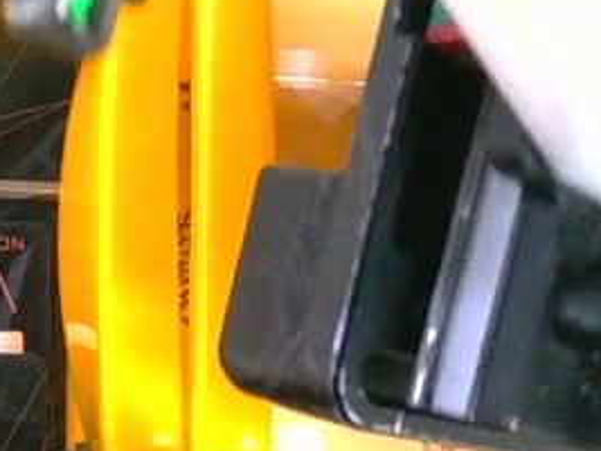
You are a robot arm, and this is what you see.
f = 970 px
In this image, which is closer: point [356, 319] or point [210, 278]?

Point [356, 319], I think.

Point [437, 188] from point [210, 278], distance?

3.4 cm or so.

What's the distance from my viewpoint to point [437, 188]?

About 9.9 cm.

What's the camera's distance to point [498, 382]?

I'd estimate 8.6 cm.

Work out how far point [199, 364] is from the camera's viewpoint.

11.7 cm.

